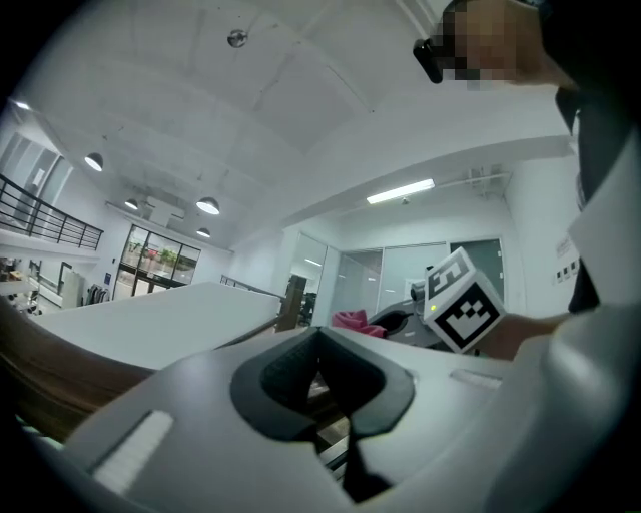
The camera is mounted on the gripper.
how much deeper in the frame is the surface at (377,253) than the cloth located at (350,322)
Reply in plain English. by 2.80 m
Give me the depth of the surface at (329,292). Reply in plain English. It's roughly 3.38 m from the lens.
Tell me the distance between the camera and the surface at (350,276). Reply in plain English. Depth: 3.34 m.
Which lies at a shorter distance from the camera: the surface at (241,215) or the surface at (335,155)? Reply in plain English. The surface at (335,155) is the nearer one.
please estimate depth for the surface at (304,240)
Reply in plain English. I'd estimate 3.16 m.
